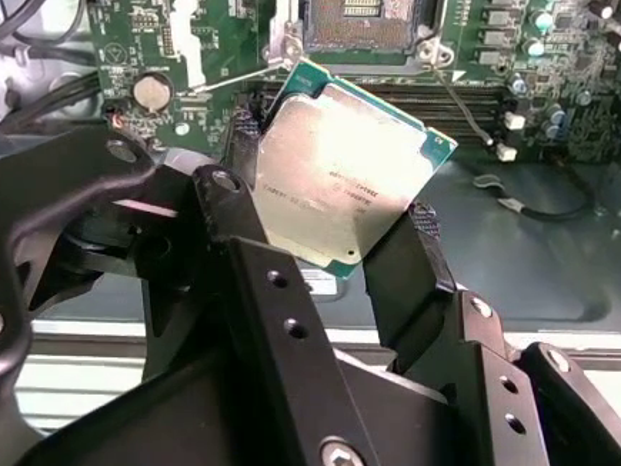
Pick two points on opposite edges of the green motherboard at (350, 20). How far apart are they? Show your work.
Actual size ≈ 27.4 cm
Edges: (92, 20), (616, 20)
Size in the image = 616 − 92 = 524 px
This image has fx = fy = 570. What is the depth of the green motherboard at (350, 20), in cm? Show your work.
Distance = focal length × actual size ÷ size in the image = 570 × 27.4 ÷ 524 = 29.8 cm
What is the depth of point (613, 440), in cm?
9.1
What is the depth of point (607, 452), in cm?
9.1
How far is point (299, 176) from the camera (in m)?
0.147
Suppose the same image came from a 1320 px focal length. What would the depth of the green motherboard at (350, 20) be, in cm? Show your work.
Distance = focal length × actual size ÷ size in the image = 1320 × 27.4 ÷ 524 = 69.0 cm
